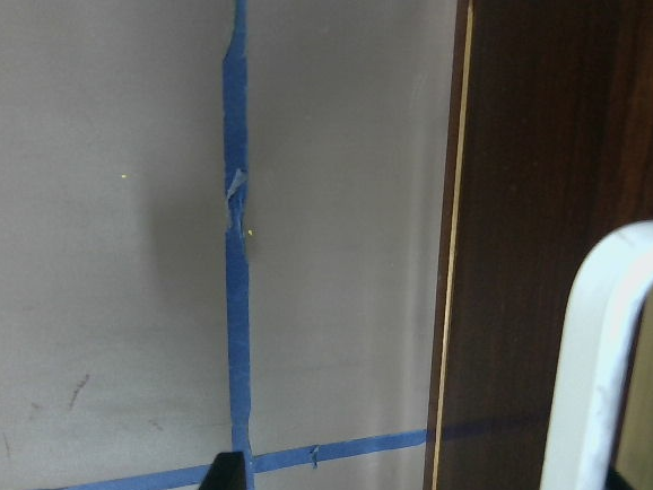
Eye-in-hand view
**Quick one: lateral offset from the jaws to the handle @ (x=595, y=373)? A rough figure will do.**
right 5 cm

